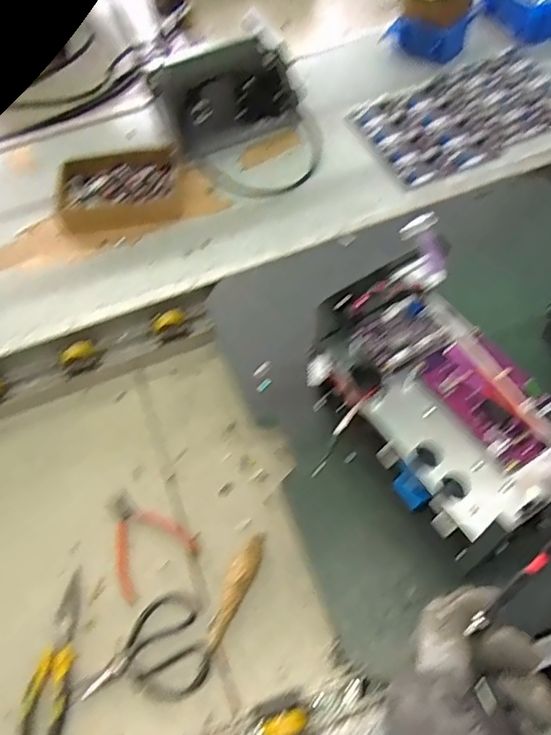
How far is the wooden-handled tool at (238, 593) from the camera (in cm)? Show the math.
Opposite edges: (264, 534), (207, 647)
Real span across the line of sight: about 15.4 cm
Span in the image = sqrt((264 - 207)^2 + (647 - 534)^2) = 127 px
Focal length: about 550 px
Depth = focal length * real span / span in the image = 550 * 15.4 / 127 = 66.7 cm
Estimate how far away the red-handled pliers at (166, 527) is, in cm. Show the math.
Opposite edges: (121, 492), (132, 605)
Real span across the line of sight: about 15.0 cm
Span in the image = sqrt((132 - 121)^2 + (605 - 492)^2) = 114 px
Depth = focal length * real span / span in the image = 550 * 15.0 / 114 = 72.4 cm
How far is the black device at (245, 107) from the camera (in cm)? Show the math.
Opposite edges: (204, 48), (275, 195)
Real span across the line of sight: about 28.4 cm
Span in the image = sqrt((275 - 204)^2 + (195 - 48)^2) = 163 px
Depth = focal length * real span / span in the image = 550 * 28.4 / 163 = 95.8 cm
